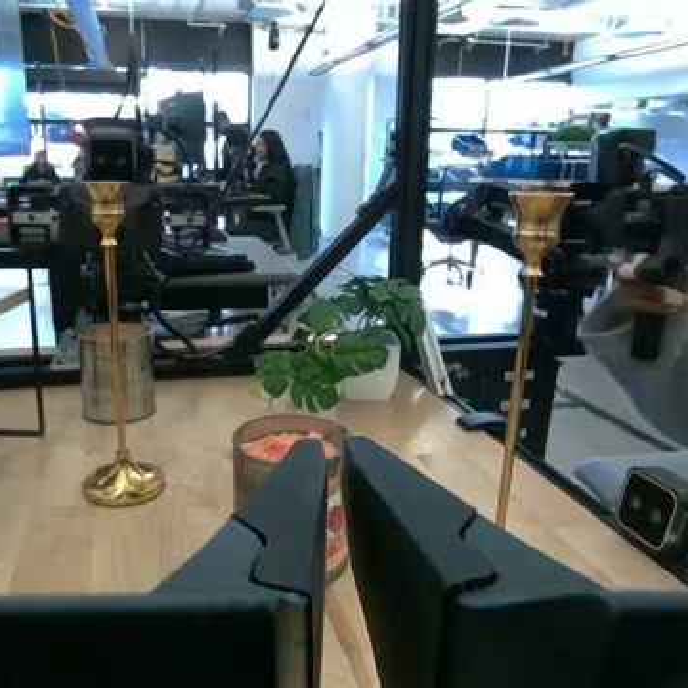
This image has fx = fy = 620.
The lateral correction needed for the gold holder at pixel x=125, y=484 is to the left.
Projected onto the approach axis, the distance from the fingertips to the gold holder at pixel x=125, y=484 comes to 33.3cm.
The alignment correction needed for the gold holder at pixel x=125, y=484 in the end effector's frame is 12.7cm to the left and 21.5cm down.
